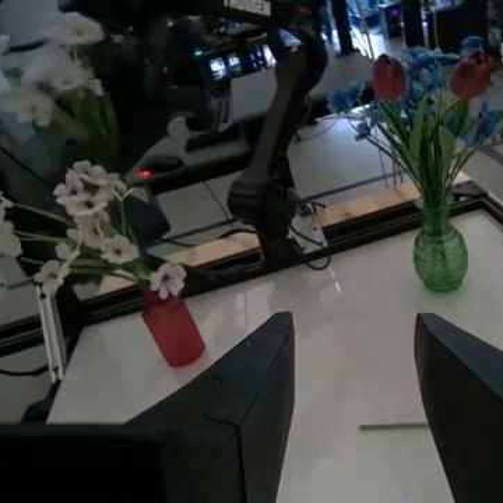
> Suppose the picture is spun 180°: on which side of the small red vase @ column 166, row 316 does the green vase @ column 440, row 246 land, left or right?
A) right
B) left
B)
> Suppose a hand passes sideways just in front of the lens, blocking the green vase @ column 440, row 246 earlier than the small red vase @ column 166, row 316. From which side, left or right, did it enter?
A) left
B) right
B)
